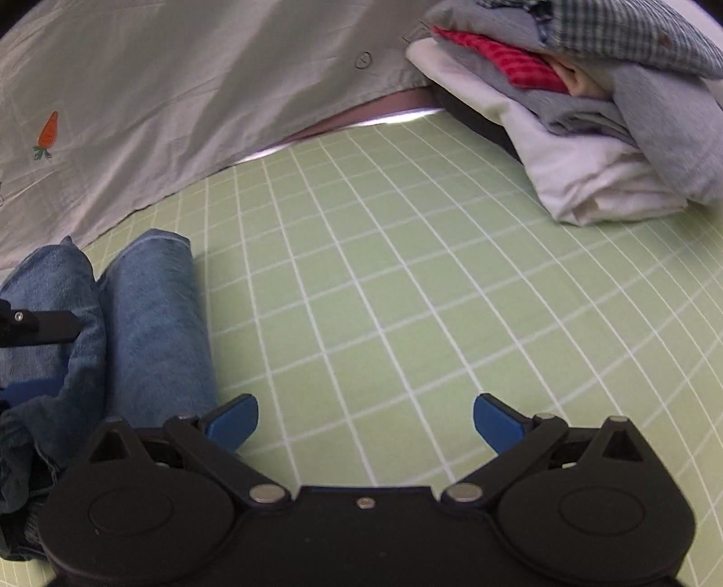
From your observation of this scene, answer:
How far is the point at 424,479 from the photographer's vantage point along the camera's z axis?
162 millimetres

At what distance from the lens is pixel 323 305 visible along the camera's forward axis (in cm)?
23.8

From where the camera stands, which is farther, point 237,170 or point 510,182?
point 237,170

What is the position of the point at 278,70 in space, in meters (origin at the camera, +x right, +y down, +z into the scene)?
(-0.115, -0.303, 0.328)

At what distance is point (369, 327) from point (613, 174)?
252 mm

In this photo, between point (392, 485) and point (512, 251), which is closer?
point (392, 485)

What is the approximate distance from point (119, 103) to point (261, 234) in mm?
289

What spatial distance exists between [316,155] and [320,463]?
34.4 centimetres

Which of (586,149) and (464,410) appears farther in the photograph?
(586,149)

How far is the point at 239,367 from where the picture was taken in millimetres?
214

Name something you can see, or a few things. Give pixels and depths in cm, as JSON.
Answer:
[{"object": "jeans", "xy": [154, 325], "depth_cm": 18.5}]

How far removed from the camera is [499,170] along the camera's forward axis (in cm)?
32.2

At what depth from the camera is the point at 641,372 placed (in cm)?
17.6

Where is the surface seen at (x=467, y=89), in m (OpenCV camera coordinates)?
(0.104, -0.241, 0.293)

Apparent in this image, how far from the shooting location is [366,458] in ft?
0.564

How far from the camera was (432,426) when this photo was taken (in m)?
0.179

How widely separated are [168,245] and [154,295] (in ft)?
0.183

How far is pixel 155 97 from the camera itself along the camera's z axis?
0.292 m
